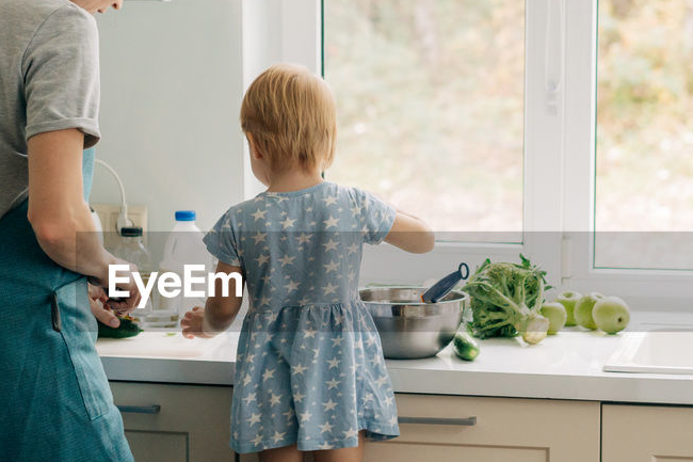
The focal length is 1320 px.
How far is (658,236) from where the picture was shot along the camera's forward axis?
2.72m

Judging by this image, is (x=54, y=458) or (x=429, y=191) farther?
(x=429, y=191)

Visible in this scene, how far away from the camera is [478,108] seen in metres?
2.73

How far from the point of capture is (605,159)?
272 centimetres

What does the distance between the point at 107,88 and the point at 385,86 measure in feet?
1.88

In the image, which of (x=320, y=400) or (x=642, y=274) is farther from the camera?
(x=642, y=274)

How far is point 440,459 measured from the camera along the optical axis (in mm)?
2176

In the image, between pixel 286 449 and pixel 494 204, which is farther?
pixel 494 204

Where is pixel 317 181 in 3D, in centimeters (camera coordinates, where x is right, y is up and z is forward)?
(-5, 8, 209)

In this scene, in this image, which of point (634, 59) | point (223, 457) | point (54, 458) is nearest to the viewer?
point (54, 458)

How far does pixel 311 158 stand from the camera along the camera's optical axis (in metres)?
2.05

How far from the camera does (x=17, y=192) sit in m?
1.86

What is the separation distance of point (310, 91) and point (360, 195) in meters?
0.19

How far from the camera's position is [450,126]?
2.74 m

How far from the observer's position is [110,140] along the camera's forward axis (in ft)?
8.74

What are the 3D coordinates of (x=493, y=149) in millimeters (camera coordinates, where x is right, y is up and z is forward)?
(301, 166, 2734)

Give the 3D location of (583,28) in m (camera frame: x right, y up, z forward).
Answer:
(0.47, 0.40, 2.68)

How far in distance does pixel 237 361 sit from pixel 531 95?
0.94 metres

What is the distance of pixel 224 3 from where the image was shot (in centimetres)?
261

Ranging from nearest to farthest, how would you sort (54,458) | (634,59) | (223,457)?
(54,458)
(223,457)
(634,59)

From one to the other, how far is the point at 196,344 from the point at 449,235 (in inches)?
26.1

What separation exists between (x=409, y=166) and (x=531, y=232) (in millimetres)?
284

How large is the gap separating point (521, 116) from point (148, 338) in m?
0.90
